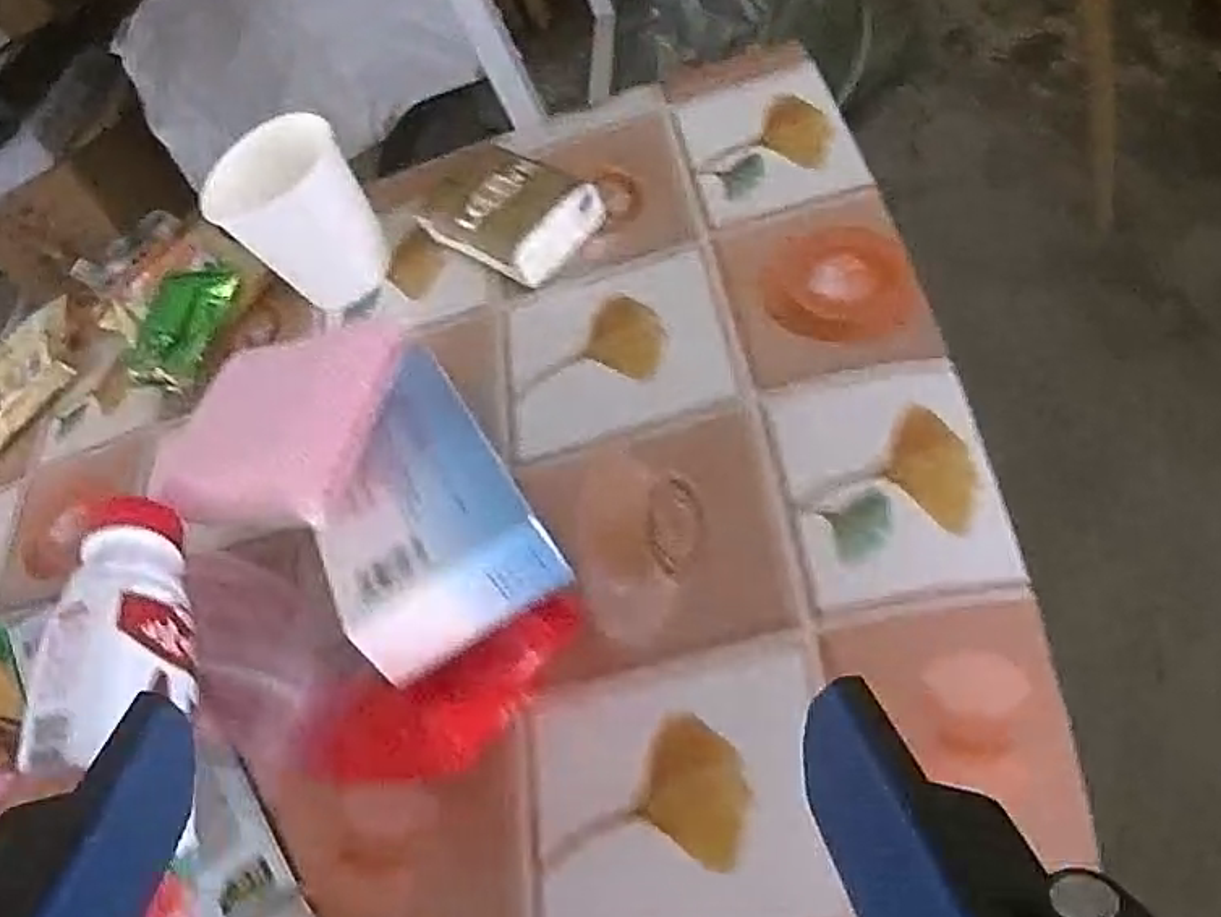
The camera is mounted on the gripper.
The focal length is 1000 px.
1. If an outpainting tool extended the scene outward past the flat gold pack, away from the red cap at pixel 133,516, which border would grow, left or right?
right
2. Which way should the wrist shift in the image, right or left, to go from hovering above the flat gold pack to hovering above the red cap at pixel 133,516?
left
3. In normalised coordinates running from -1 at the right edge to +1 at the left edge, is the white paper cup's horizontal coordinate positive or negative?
positive
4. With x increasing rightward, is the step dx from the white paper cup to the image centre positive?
yes
